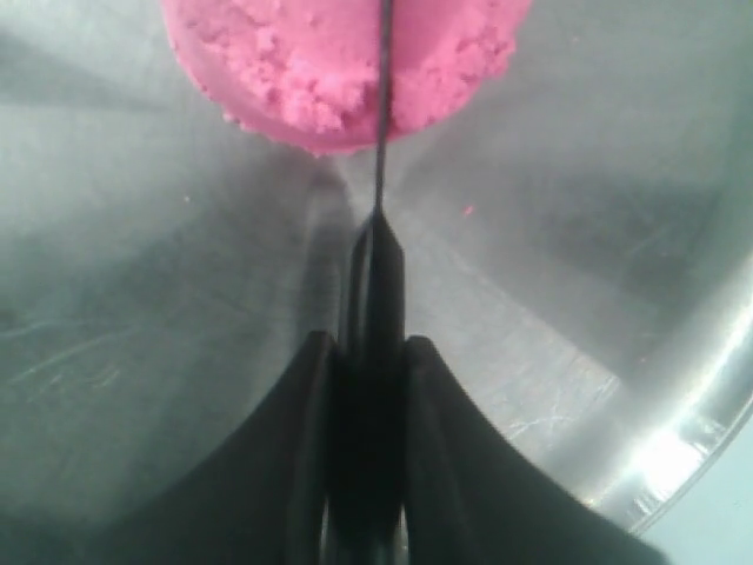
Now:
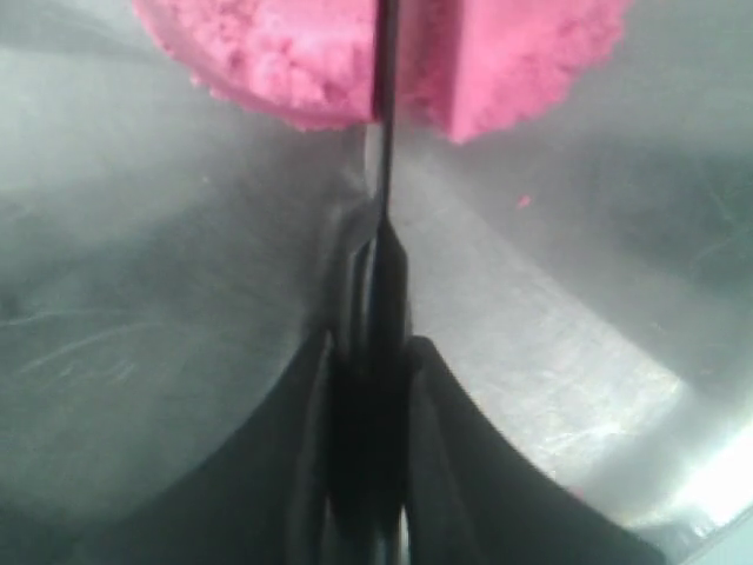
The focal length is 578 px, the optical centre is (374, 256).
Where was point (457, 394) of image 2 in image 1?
on the gripper
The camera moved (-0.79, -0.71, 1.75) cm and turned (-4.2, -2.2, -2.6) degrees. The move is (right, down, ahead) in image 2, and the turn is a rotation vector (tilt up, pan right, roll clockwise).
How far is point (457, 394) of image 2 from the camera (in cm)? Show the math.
Match in image 1: it moves with the camera, so can't triangulate
Depth by eye ~ 9.3 cm
